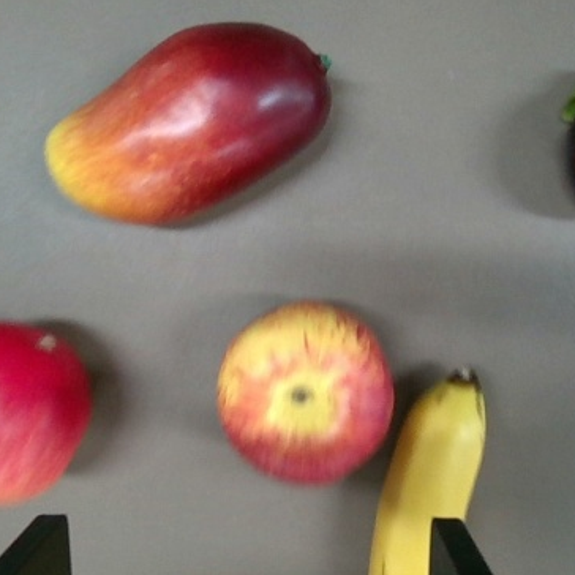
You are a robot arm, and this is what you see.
**Question:** Hey, how wide's the apple at (305, 395) in centimetres? Round it. Digits only.
**Answer:** 7

**Question:** Distance of the banana from the lens in centimetres? Round it. Digits only.
**Answer:** 26

**Question:** depth of the apple at (305, 395)
I need it in centimetres. Round it. Digits only.
**Answer:** 24

